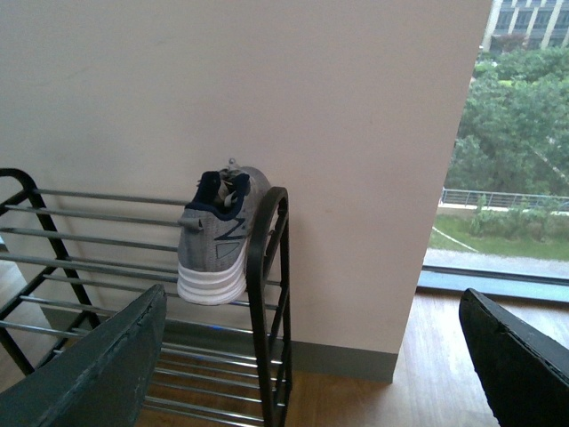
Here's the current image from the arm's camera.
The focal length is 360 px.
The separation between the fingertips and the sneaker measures 10.9 inches.
